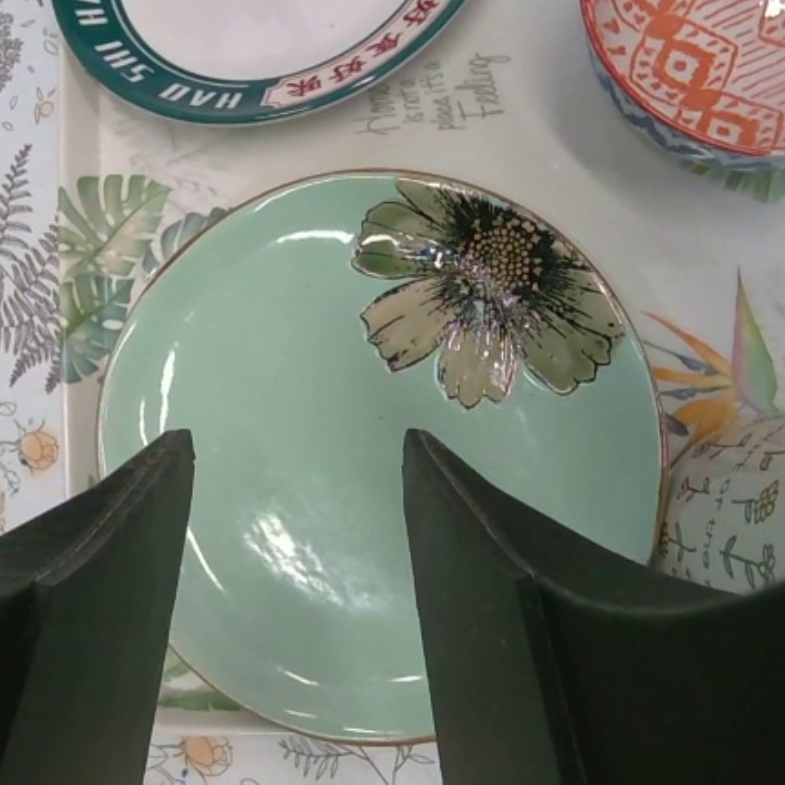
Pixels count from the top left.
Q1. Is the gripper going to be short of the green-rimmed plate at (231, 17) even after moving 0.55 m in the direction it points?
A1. nope

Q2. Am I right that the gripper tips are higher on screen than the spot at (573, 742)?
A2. yep

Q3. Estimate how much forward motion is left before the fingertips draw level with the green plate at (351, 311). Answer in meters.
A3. 0.105

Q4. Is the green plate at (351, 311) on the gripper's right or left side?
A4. right

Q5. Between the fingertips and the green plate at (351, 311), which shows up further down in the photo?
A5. the fingertips

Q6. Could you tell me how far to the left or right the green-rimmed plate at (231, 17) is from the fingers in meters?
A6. left 0.030

